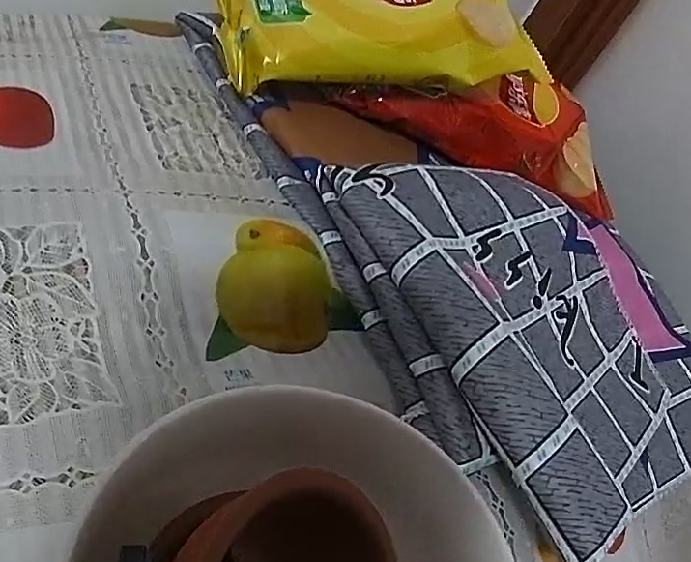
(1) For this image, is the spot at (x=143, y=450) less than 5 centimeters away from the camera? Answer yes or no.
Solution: no
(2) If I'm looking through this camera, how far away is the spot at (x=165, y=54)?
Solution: approximately 33.3 centimeters
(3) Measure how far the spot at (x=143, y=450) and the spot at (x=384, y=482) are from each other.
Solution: approximately 6.9 centimeters
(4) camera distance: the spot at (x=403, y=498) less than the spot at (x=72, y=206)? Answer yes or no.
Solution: yes
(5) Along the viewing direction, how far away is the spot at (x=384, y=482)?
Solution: approximately 15.3 centimeters
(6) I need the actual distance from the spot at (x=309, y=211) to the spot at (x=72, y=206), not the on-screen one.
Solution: approximately 10.5 centimeters
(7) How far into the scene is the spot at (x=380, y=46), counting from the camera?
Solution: approximately 30.3 centimeters
